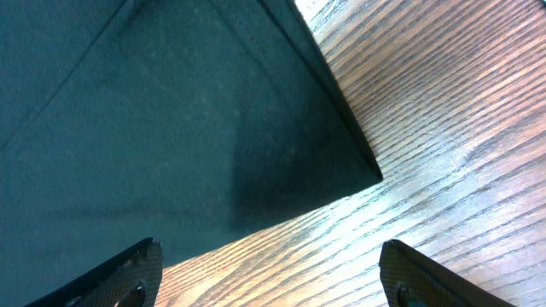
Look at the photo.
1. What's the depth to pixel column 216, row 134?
0.151 m.
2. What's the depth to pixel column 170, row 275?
0.209 m.
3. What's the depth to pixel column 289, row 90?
0.134 m.
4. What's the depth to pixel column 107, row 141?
0.169 m.
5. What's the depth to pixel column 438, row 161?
0.134 m.
